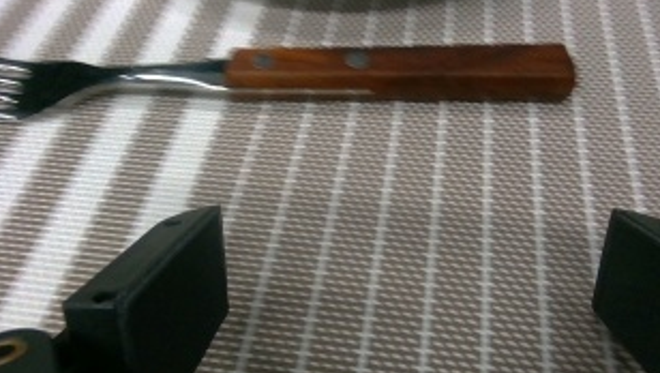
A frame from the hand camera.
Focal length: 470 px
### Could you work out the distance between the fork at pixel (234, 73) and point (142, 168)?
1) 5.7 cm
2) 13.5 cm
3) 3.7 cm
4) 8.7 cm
3

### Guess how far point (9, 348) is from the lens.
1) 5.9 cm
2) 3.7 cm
1

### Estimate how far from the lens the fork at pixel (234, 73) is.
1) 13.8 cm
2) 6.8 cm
1

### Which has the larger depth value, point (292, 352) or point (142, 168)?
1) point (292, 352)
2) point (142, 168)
2

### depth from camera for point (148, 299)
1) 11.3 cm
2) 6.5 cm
2

